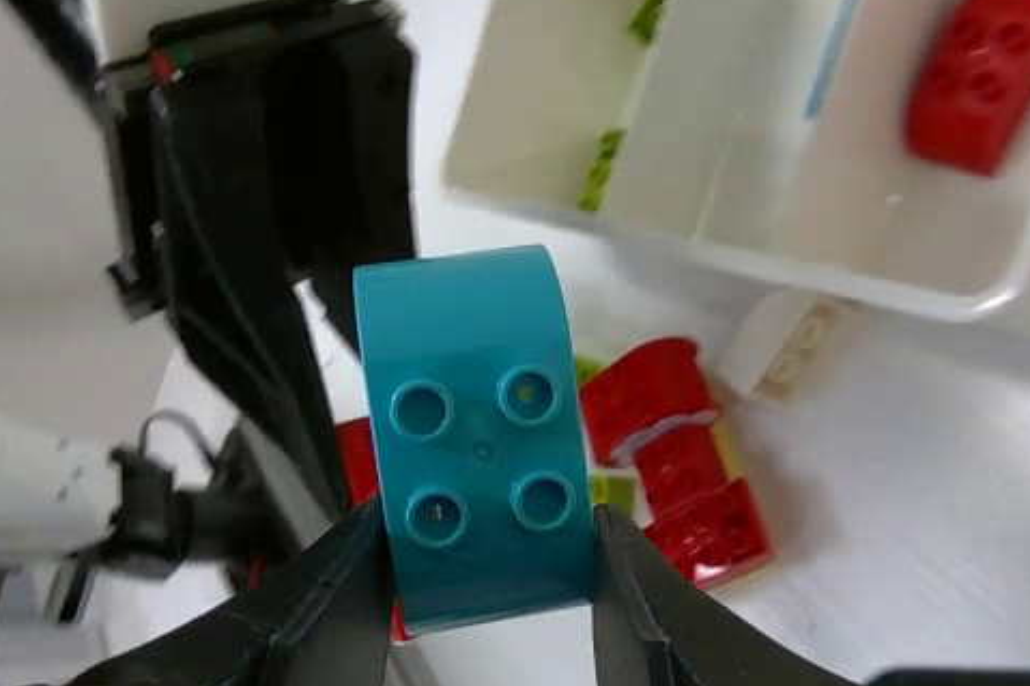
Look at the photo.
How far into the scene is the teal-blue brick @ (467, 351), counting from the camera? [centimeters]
12.7
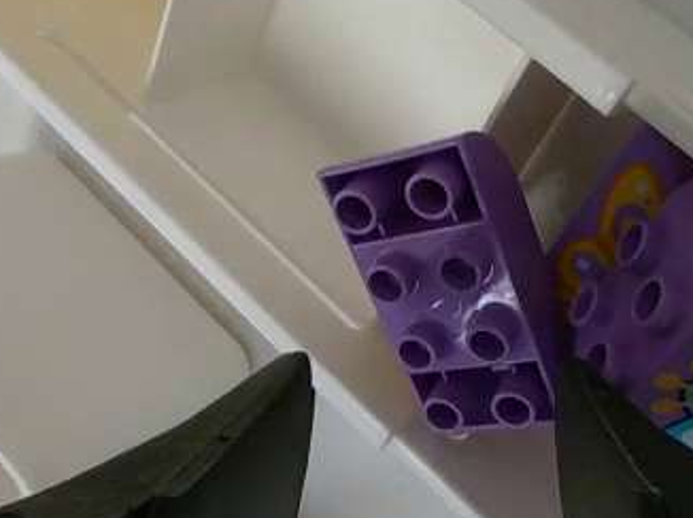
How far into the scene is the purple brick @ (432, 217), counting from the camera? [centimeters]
14.7
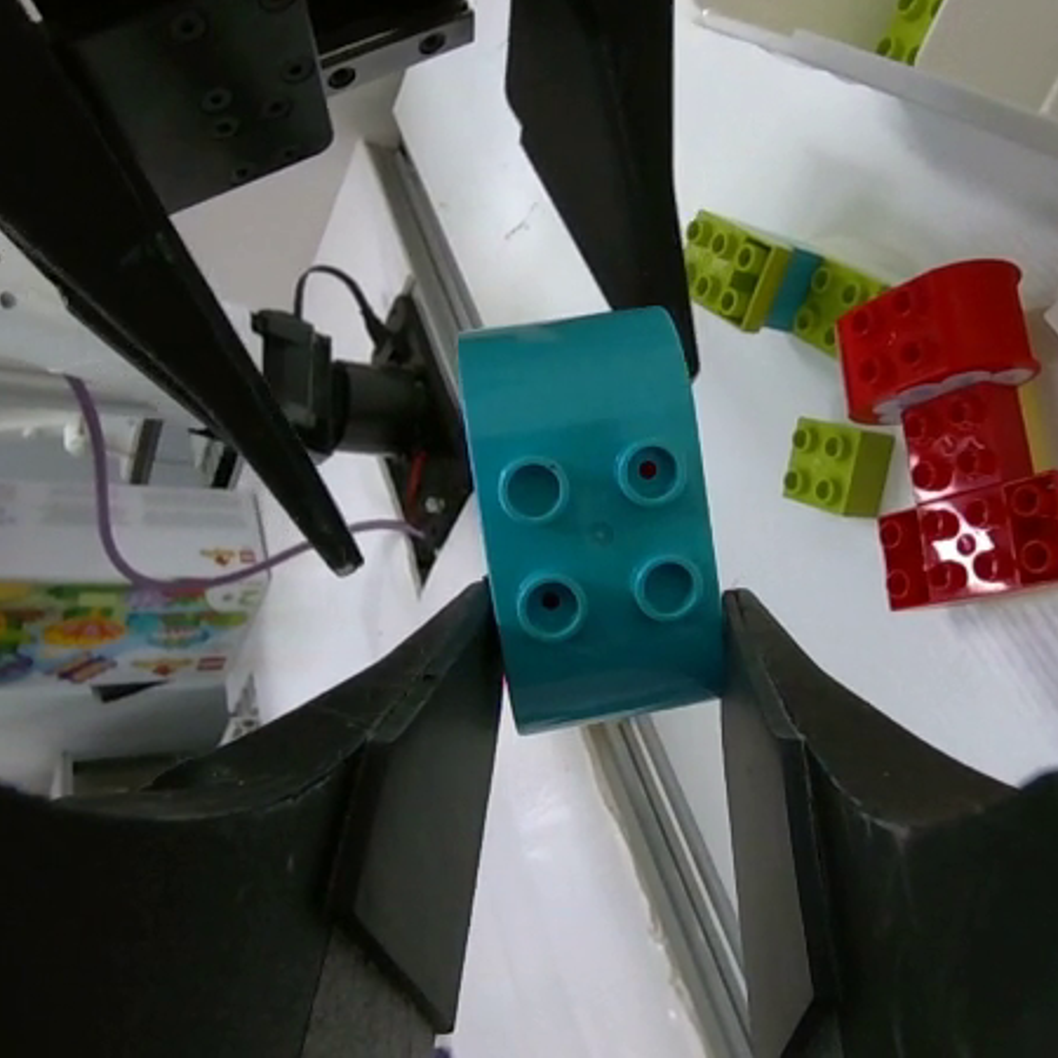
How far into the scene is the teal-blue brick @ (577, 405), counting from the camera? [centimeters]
12.8
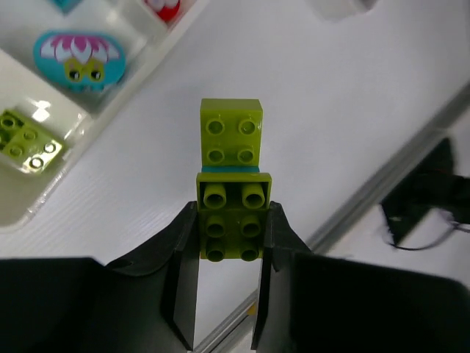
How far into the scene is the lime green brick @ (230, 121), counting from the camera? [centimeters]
12.5
